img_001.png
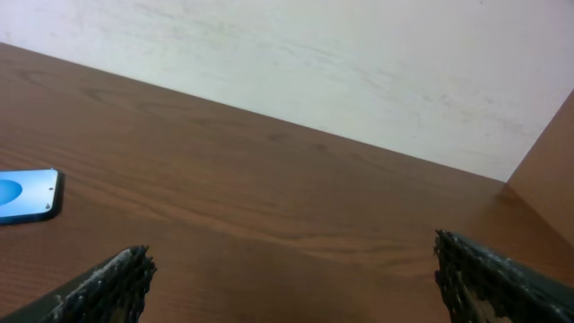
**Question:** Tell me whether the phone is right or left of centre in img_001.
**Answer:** left

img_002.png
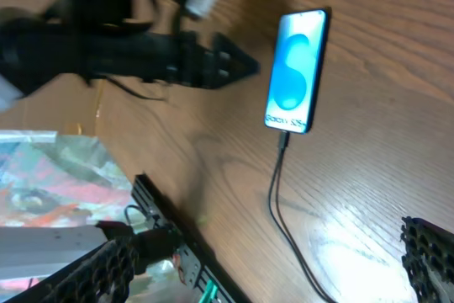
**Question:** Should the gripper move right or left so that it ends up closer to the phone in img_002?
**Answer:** right

